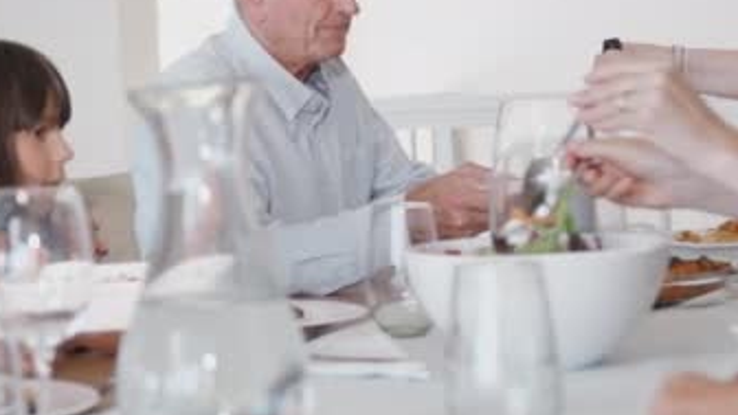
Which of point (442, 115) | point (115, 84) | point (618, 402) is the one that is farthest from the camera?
point (442, 115)

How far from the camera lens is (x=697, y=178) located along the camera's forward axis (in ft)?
5.56

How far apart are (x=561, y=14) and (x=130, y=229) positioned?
2612mm

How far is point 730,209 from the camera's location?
1.73 m

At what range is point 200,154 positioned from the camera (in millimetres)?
996

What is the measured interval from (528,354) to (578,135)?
71cm

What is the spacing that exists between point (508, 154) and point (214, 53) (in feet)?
4.41

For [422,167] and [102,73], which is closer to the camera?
[422,167]

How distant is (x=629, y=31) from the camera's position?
16.0 feet

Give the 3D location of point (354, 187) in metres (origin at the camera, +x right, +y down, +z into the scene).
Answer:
(-0.03, -0.04, 2.97)

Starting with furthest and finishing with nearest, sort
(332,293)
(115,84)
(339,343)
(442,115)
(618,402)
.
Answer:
(442,115) → (115,84) → (332,293) → (339,343) → (618,402)

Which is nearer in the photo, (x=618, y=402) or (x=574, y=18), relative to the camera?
(x=618, y=402)

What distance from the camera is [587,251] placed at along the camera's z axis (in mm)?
1444

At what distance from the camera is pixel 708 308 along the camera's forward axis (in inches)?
71.4

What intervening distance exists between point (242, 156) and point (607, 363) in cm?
58

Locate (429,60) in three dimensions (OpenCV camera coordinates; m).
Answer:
(0.20, -0.48, 5.09)

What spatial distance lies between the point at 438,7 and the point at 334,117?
85.7 inches

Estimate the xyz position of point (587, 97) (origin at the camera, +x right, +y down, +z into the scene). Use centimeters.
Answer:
(22, -11, 157)

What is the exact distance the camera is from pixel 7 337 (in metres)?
1.02

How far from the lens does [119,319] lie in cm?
164

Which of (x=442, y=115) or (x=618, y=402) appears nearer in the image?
(x=618, y=402)

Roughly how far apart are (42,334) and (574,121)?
72cm

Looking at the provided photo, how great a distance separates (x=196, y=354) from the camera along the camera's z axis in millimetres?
962
